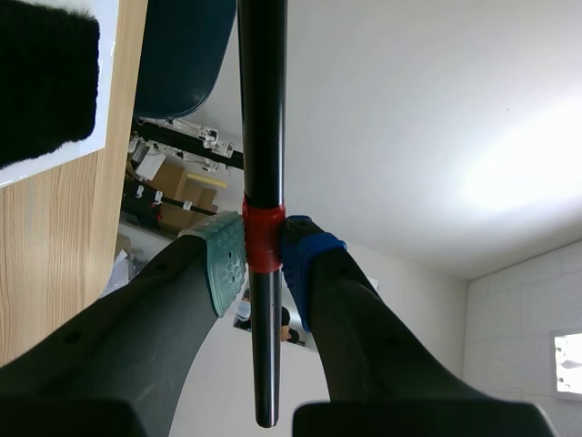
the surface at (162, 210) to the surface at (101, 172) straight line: 1.83 meters
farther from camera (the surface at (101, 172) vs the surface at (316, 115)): the surface at (316, 115)
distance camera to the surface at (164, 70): 0.48 meters
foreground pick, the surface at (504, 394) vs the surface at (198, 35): the surface at (198, 35)
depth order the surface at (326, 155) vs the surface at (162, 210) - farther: the surface at (162, 210)
